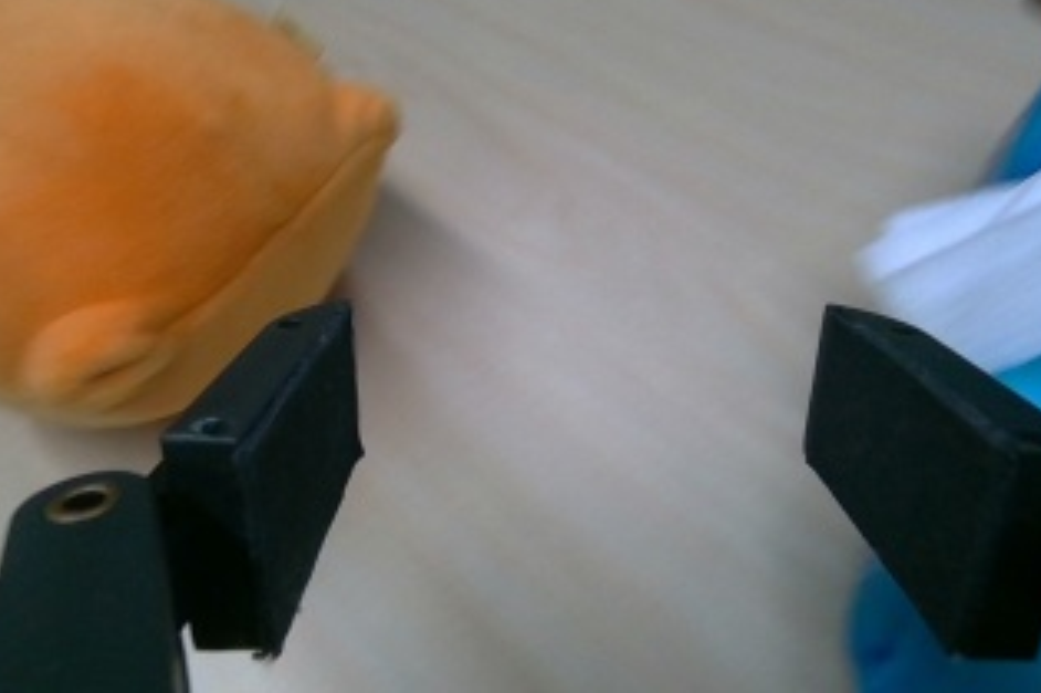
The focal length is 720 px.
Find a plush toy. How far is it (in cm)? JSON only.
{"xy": [97, 154], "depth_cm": 14.6}
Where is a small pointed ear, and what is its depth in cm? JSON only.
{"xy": [97, 353], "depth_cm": 14.4}
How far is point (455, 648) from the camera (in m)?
0.159
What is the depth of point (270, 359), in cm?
8.1
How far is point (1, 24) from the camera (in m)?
0.147
